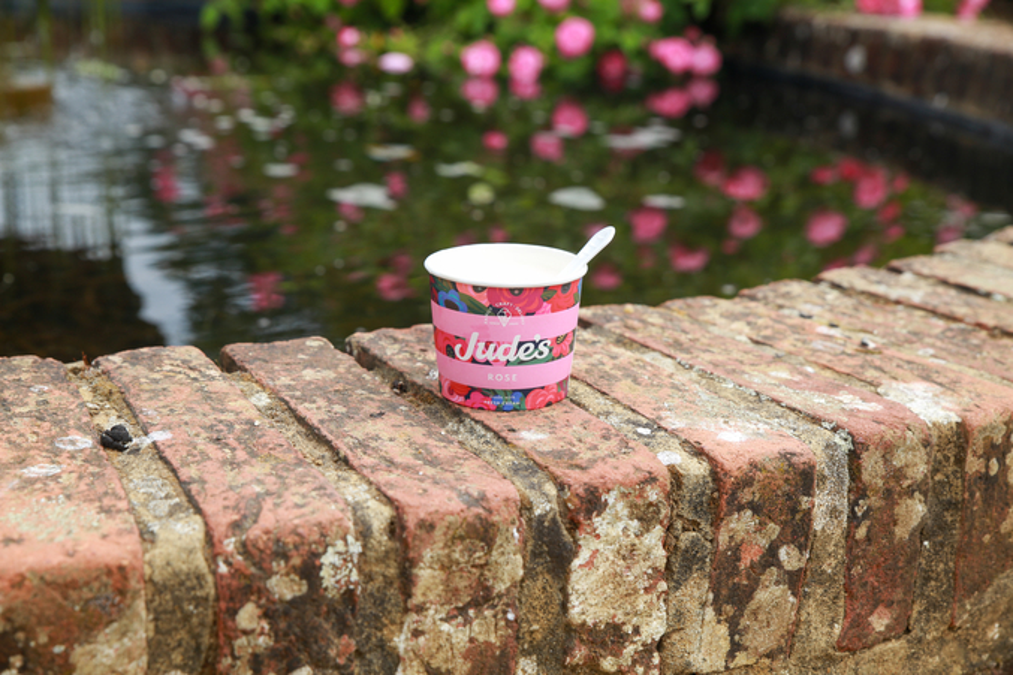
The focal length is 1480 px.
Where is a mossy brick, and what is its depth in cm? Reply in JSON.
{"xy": [835, 482], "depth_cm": 66.7}
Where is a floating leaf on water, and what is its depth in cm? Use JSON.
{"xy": [644, 138], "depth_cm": 212.3}
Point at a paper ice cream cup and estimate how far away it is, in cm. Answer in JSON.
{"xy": [503, 324], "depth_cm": 67.6}
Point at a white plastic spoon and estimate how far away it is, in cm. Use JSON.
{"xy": [587, 253], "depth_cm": 69.5}
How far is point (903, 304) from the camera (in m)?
0.87
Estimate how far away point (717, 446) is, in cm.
65.2
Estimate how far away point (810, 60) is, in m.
2.98
